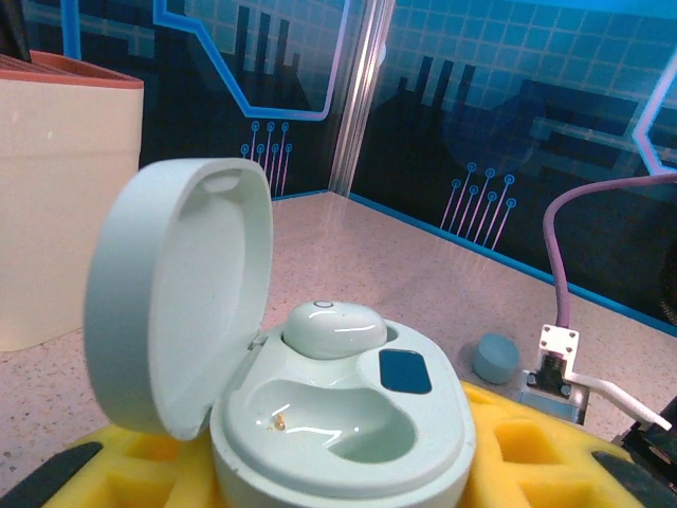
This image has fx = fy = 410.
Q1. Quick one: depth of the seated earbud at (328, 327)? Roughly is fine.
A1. About 8 cm.

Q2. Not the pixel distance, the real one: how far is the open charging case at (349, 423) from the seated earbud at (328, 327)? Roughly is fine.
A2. Somewhere around 2 cm.

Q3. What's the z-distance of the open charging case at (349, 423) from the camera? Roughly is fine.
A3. Depth: 6 cm.

